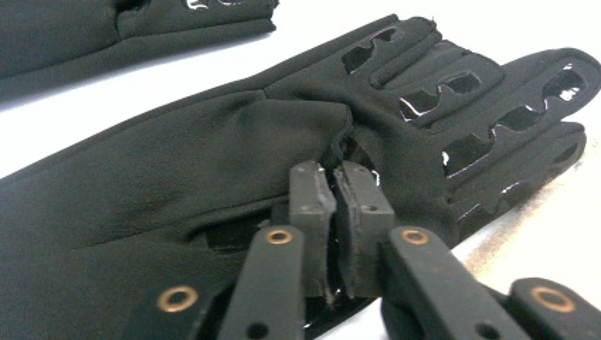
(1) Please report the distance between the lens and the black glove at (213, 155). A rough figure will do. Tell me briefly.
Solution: 111 millimeters or so.
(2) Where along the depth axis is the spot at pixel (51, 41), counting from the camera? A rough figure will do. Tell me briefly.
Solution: Around 129 millimeters.
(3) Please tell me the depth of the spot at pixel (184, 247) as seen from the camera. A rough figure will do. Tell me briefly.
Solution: Estimated at 96 millimeters.
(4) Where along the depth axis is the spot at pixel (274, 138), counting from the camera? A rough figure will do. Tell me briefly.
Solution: Looks like 117 millimeters.
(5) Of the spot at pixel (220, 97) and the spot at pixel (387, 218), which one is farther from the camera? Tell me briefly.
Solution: Farther: the spot at pixel (220, 97)
